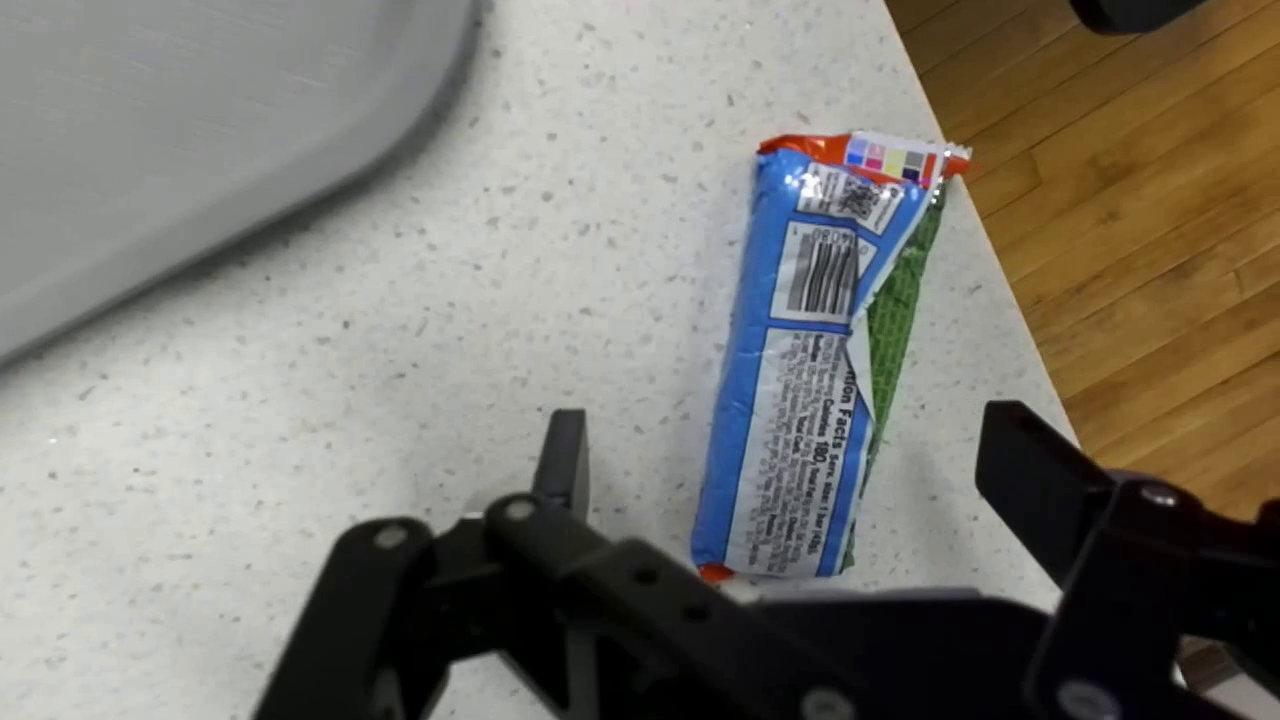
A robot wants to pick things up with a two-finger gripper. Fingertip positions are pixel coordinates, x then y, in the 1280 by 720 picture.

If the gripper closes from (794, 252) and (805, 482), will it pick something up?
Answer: No

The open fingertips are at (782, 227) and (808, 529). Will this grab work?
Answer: No

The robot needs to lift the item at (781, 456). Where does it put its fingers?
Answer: [[679, 359], [916, 386]]

